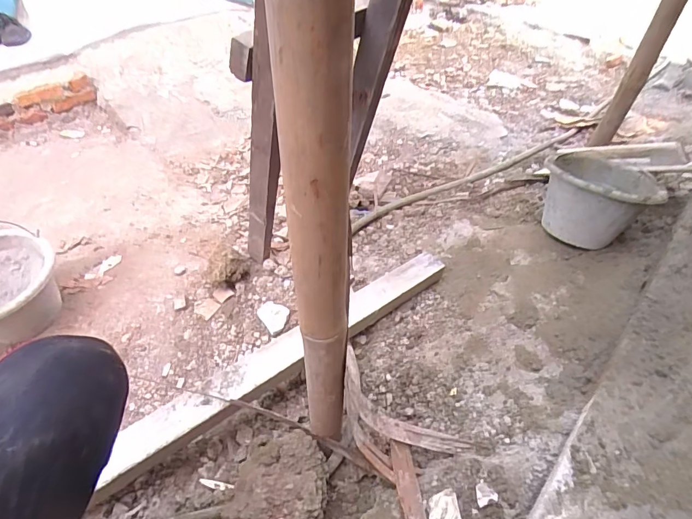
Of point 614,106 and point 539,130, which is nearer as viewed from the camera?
point 614,106

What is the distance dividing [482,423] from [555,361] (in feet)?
0.60

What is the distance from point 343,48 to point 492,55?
6.612ft

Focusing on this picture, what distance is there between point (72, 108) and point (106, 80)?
18.1cm

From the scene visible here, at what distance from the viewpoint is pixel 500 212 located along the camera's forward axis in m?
1.17

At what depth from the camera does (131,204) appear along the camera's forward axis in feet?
4.21

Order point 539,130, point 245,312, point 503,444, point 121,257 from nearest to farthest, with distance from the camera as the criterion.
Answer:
point 503,444, point 245,312, point 121,257, point 539,130

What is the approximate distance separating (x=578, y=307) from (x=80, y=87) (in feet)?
5.88

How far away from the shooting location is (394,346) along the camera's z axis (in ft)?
2.86

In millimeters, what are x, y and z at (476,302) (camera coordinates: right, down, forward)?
(285, 94, 914)

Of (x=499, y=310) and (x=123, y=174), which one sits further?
(x=123, y=174)

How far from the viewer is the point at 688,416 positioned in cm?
60.3

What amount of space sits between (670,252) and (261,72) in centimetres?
82.3

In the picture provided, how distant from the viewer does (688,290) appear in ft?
2.43

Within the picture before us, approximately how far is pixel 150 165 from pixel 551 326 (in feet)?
4.29

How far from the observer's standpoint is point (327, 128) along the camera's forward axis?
0.32m

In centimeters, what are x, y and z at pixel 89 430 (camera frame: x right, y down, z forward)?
(-24.2, 16.2, 39.6)

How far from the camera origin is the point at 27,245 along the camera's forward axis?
0.96 metres

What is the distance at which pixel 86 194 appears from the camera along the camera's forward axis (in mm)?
1290

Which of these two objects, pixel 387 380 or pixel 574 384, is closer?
pixel 574 384

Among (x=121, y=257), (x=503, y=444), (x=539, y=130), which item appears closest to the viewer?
(x=503, y=444)

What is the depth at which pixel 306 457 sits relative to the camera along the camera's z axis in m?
0.68

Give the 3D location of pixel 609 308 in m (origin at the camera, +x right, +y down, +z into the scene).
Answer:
(0.530, 0.099, 0.841)
